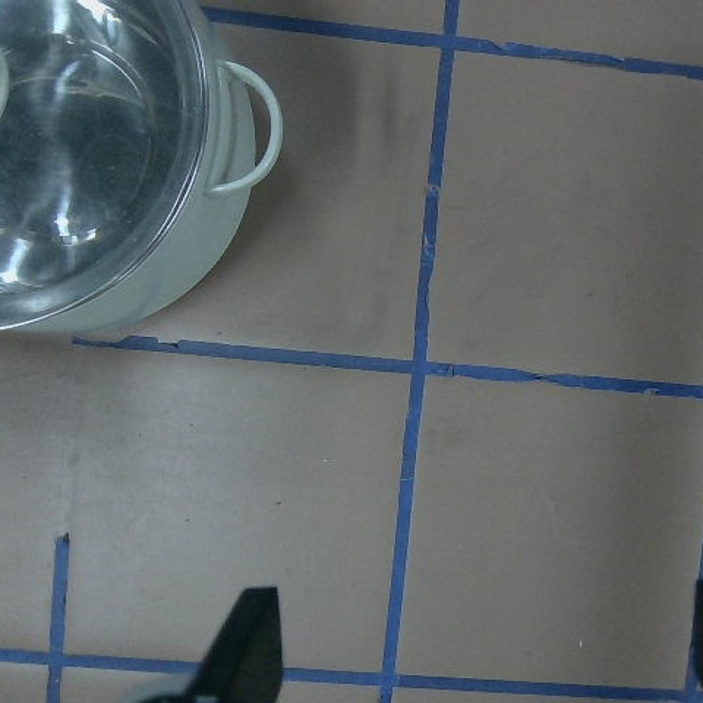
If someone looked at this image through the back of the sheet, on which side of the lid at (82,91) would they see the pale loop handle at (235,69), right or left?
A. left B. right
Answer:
A. left
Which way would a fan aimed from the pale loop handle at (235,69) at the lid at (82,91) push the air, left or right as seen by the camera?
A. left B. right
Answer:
A. left
